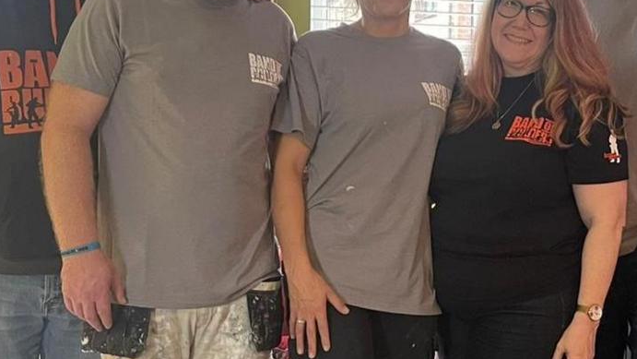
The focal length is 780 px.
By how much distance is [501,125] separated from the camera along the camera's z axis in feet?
5.06

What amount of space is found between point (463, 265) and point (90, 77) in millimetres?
803

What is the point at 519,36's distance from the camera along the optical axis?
1.55m

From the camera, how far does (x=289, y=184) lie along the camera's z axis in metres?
1.61

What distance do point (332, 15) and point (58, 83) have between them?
152 centimetres

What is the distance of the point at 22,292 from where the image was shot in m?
1.80

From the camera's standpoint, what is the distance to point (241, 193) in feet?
5.23

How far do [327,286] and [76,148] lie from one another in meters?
0.55

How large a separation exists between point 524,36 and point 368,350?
706 mm

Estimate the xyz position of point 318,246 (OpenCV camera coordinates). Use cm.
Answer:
(0, 14, 161)

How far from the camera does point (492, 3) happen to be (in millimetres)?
1598

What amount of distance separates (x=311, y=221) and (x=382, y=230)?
0.15 m

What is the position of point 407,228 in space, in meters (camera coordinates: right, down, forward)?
(0.18, 0.10, 1.56)

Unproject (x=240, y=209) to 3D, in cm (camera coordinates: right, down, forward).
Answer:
(-15, 6, 159)

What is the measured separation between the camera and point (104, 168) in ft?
5.29

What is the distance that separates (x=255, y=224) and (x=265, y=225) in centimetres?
3

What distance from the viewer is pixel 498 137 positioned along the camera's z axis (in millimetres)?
1539

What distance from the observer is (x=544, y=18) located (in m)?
1.53
